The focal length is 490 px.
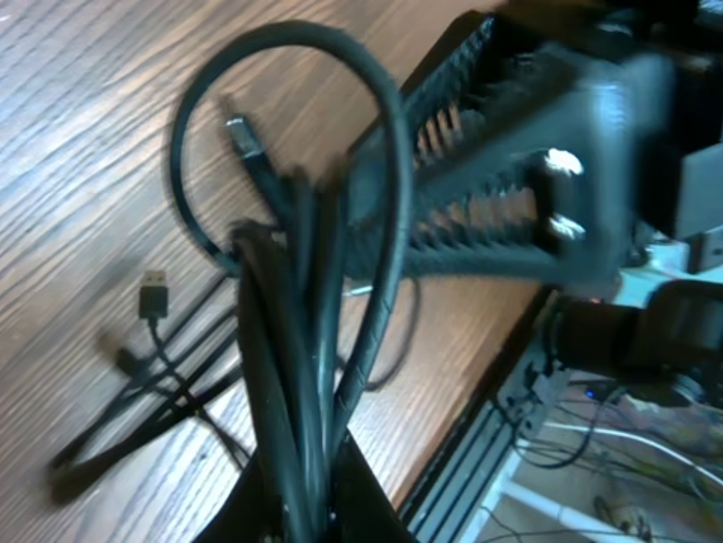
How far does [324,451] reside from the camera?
7.2 centimetres

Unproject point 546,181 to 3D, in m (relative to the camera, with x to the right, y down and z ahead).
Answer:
(0.052, -0.025, 0.144)

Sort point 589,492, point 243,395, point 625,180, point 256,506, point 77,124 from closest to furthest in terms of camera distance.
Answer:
point 256,506 → point 625,180 → point 77,124 → point 243,395 → point 589,492

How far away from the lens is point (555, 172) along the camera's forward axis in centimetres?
14.1

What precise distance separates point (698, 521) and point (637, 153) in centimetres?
158.6

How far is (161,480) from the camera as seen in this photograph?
0.294 metres

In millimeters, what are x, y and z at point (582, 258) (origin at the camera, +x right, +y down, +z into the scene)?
(66, -4, 153)

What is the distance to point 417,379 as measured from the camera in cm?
40.8

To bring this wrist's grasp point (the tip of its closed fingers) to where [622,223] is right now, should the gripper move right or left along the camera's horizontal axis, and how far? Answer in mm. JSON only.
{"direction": "right", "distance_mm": 83}

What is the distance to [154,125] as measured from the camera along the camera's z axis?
0.931 ft

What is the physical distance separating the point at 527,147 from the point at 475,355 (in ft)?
1.101

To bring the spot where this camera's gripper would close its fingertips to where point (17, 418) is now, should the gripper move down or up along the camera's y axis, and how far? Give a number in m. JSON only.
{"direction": "down", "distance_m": 0.046}

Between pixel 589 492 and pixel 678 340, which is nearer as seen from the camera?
pixel 678 340

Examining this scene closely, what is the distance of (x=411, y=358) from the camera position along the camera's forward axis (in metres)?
0.403

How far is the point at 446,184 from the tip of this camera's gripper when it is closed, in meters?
0.079

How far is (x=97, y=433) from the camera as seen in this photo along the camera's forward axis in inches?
10.68

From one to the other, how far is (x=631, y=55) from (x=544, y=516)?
5.676 feet

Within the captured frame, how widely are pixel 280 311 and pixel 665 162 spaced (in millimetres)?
112

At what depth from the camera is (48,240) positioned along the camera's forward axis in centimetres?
25.4

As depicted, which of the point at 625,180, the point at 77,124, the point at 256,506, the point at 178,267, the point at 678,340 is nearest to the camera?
the point at 256,506

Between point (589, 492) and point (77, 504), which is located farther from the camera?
point (589, 492)

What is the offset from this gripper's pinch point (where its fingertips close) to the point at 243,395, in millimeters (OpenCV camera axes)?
(-70, 50, 228)

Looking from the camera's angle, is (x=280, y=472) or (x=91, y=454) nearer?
(x=280, y=472)

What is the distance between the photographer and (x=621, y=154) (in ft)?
0.432

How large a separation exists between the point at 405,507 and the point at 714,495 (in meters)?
1.178

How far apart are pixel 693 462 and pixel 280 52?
1.401 meters

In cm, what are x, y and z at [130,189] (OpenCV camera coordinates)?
(-13.7, -4.8, 27.7)
